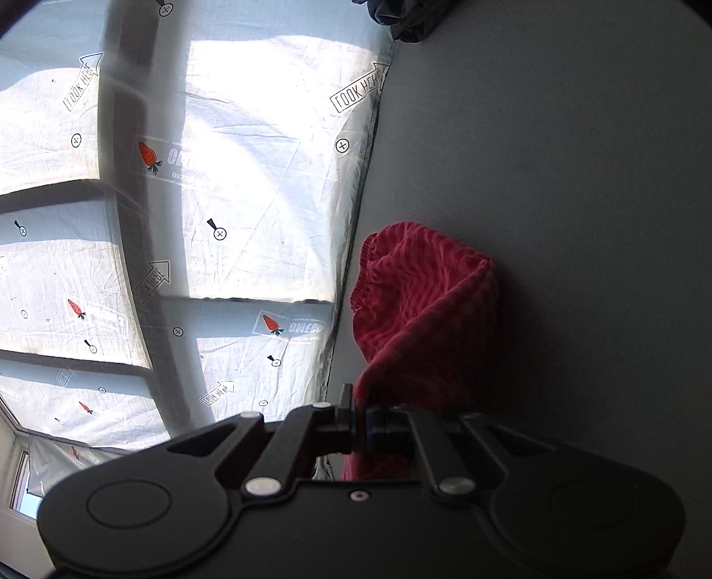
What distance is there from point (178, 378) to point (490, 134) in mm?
957

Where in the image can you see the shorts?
(423, 311)

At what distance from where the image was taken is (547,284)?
0.641 feet

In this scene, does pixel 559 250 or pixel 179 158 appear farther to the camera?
pixel 179 158

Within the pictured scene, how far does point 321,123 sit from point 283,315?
1.490 feet

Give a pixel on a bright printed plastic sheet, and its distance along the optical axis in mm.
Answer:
(200, 201), 578 mm

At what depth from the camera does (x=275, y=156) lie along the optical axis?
1.889 ft

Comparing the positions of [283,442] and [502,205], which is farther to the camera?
[502,205]

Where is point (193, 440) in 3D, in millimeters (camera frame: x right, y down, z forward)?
(-45, 34, 74)

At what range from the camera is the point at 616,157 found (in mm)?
131

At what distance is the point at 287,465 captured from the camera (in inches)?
2.53

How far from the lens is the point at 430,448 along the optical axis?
2.87 inches

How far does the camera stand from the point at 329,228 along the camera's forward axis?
69.6 centimetres

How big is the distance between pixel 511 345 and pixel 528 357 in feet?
0.064

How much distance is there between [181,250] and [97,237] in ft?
0.742

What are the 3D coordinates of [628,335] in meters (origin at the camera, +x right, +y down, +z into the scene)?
(0.138, 0.014, 0.132)

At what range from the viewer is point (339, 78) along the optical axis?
1.694 feet

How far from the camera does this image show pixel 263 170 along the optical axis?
58.1cm

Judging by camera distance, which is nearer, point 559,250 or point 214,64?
point 559,250
